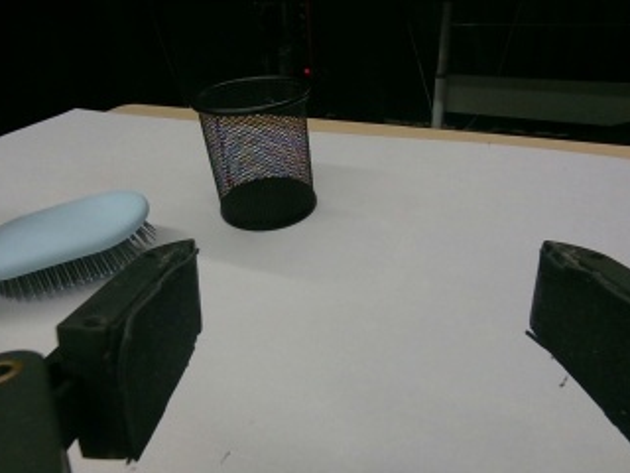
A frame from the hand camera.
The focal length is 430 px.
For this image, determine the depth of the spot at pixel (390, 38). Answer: 173.0 cm.
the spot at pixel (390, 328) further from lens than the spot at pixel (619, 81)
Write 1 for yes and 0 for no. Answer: 0
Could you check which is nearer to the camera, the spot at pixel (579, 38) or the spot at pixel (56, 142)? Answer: The spot at pixel (56, 142).
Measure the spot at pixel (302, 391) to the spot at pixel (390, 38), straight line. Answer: 178.1 cm.
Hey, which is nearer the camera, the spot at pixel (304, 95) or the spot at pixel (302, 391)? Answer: The spot at pixel (302, 391).
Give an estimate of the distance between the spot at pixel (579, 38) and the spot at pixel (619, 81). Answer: 22.1 cm.
